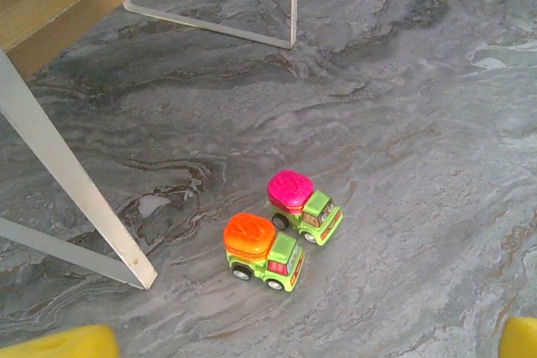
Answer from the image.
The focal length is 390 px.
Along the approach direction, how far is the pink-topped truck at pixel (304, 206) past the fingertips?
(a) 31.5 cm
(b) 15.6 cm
b
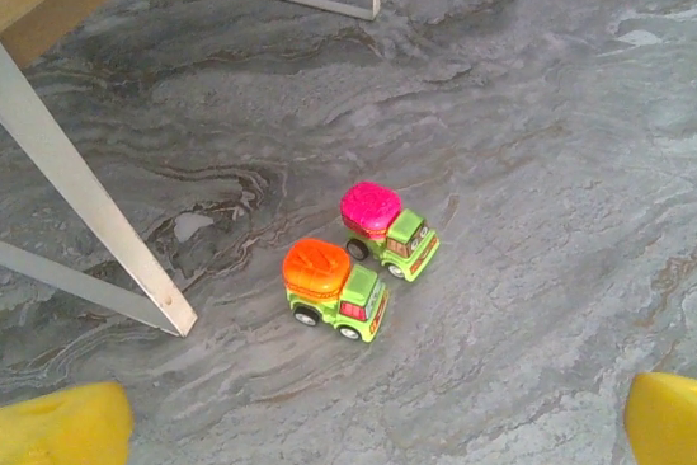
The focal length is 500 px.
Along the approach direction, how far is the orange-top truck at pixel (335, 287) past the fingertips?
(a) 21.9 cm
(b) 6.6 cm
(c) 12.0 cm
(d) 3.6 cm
c
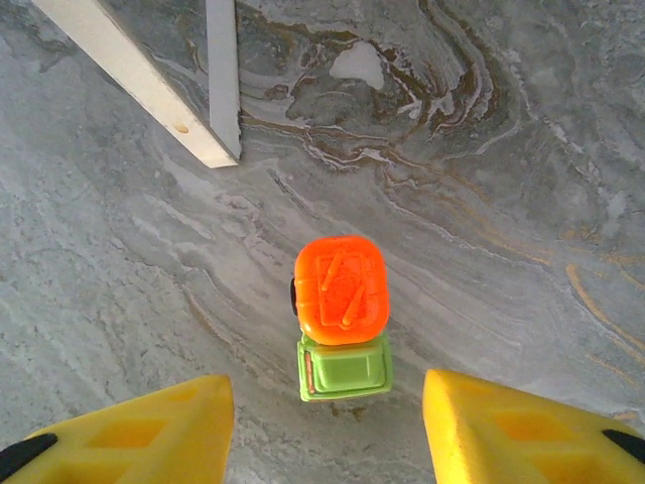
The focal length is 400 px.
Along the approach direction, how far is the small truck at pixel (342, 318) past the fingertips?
1.5 cm
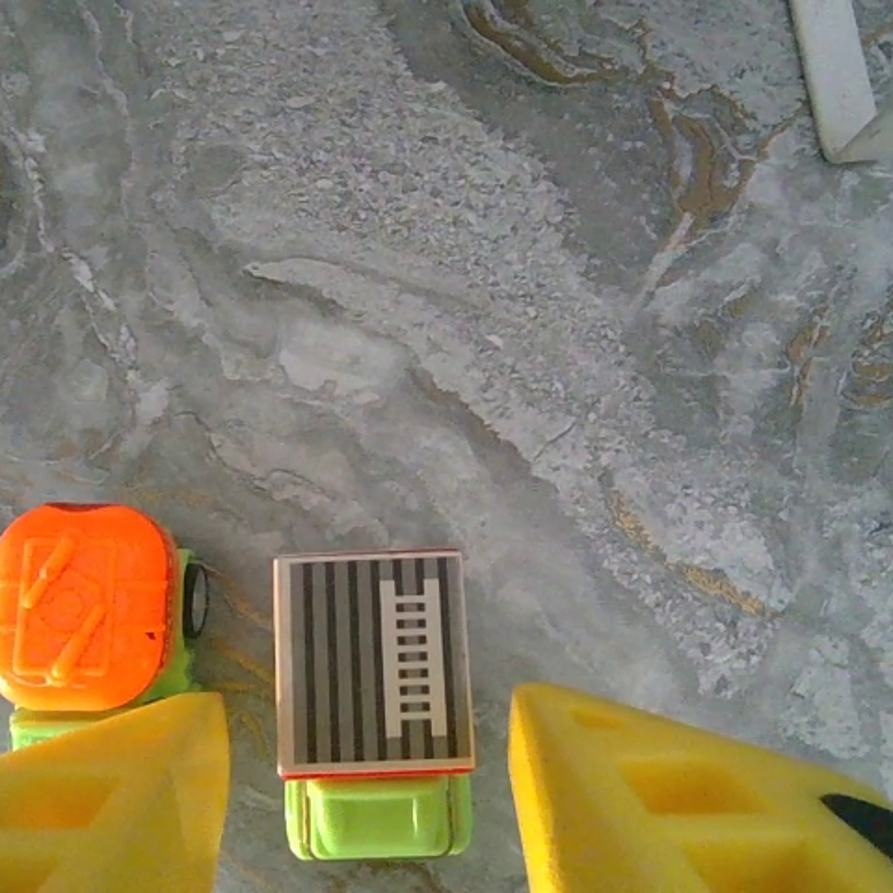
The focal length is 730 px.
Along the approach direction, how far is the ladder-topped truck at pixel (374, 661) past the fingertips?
0.5 cm
